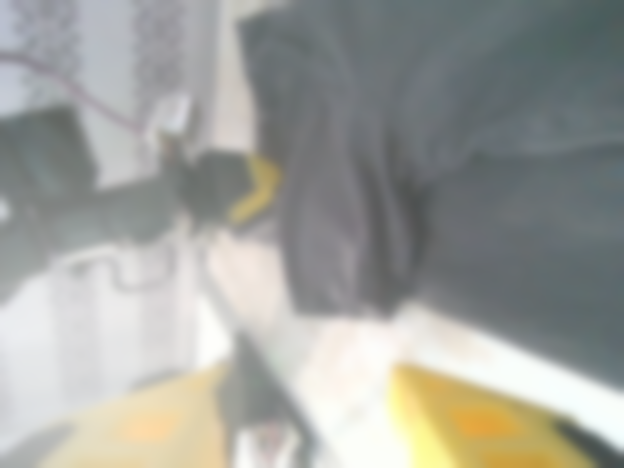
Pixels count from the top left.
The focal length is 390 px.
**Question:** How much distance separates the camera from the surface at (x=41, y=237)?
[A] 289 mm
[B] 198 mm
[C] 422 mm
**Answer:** A

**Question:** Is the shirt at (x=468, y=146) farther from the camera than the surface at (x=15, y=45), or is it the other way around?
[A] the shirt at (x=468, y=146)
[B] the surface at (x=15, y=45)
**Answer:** B

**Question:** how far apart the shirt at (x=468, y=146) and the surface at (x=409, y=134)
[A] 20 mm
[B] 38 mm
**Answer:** B

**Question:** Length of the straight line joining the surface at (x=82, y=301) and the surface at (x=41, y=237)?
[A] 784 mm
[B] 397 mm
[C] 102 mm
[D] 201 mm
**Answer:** B

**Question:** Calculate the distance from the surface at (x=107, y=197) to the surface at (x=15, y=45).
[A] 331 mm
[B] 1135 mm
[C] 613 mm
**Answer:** A

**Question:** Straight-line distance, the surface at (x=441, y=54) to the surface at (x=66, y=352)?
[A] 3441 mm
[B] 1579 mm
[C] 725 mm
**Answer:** C

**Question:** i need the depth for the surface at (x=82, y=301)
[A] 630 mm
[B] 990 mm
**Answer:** A

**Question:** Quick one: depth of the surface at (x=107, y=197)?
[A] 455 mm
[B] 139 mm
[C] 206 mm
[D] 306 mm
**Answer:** D

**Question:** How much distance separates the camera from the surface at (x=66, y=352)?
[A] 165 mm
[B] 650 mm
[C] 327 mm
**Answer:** B

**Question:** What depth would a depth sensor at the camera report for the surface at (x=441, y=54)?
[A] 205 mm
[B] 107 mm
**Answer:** A

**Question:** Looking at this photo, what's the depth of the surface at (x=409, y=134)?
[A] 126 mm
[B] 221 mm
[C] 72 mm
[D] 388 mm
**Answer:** B

